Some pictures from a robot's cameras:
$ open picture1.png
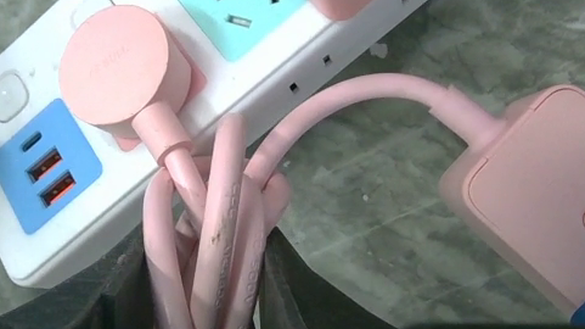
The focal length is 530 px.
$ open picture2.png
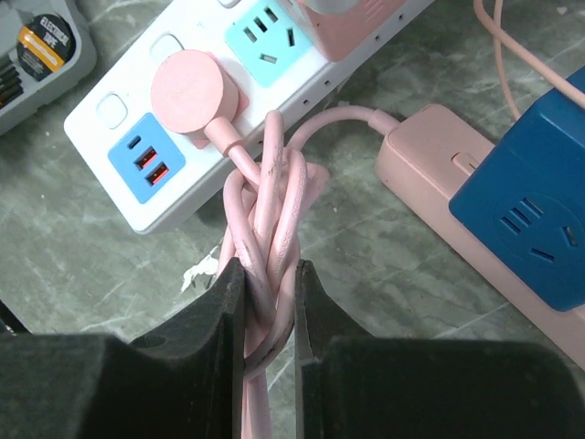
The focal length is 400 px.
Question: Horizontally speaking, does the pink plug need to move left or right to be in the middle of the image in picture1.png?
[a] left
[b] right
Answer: b

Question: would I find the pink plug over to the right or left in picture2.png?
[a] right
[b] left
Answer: b

